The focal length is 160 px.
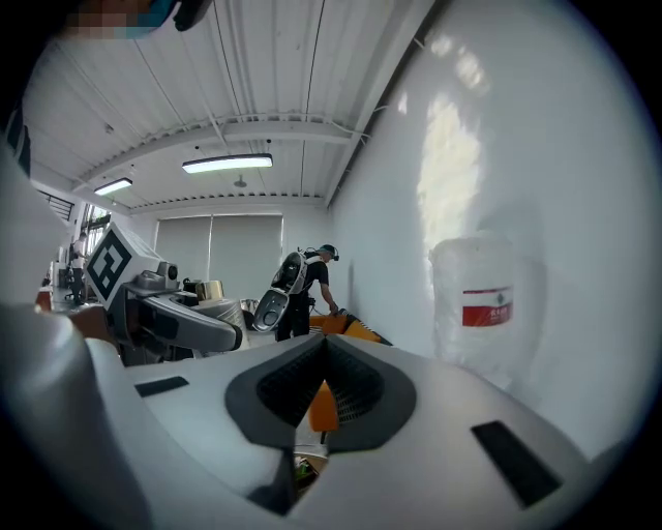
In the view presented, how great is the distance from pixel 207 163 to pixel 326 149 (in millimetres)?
1548

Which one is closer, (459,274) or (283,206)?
(459,274)

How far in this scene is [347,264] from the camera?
93.53 inches

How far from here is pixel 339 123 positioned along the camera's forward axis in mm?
1471

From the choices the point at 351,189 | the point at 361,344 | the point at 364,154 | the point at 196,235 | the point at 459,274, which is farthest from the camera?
the point at 196,235

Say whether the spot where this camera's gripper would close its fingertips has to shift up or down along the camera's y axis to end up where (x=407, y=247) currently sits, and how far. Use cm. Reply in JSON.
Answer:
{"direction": "up", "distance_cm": 15.0}

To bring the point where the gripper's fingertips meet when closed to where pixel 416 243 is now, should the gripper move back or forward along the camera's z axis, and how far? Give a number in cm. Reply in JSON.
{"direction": "forward", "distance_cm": 82.9}

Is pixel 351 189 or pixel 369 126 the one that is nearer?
pixel 369 126

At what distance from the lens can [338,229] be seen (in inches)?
112.70

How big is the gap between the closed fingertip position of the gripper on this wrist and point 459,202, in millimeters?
865

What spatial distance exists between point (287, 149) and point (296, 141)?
0.21 meters

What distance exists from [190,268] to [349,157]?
397.1 cm

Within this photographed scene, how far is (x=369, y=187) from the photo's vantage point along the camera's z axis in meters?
1.57

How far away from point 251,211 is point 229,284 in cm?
169.4

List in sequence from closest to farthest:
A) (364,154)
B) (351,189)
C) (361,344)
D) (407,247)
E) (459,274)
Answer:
(361,344)
(459,274)
(407,247)
(364,154)
(351,189)

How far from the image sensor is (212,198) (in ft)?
9.67

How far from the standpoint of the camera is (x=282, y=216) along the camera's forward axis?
337.8cm

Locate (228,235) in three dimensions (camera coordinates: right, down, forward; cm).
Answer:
(-232.3, -59.7, 318.1)

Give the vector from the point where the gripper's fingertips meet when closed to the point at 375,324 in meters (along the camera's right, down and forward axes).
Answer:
(0.459, 0.567, 1.349)

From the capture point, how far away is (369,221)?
1601 millimetres

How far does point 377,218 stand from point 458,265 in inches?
44.79

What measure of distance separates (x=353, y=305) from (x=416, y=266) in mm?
1318

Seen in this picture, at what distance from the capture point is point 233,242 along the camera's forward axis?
3190mm

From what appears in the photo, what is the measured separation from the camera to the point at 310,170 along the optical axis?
7.906 feet

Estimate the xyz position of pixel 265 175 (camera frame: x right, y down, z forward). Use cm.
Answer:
(-114.3, -152.0, 244.7)

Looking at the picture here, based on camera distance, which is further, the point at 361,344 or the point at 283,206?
the point at 283,206

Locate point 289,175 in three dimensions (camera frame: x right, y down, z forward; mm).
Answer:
(-725, -1523, 2521)
